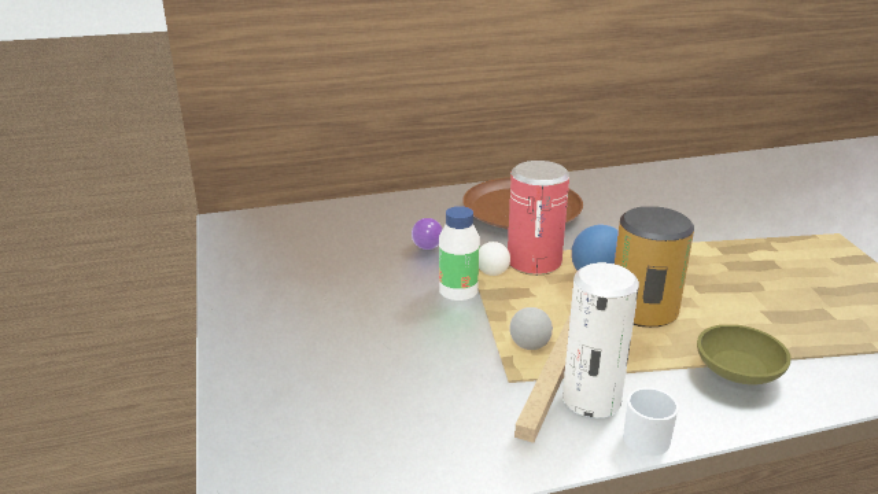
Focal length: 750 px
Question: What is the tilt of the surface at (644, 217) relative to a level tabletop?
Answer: 0 deg

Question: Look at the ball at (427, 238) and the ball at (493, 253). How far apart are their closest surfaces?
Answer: 6.5 cm

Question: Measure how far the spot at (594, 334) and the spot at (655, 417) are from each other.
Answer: 10.2 cm

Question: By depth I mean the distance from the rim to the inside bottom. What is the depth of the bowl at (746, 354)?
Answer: 2.0 cm

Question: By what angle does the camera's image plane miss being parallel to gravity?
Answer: 28 deg

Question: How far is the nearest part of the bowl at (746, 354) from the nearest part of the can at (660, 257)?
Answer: 4.3 cm

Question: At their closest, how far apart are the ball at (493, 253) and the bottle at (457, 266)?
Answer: 1.0 cm

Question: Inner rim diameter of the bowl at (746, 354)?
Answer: 7.7 cm

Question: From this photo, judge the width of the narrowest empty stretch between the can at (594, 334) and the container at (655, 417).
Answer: 1.5 cm

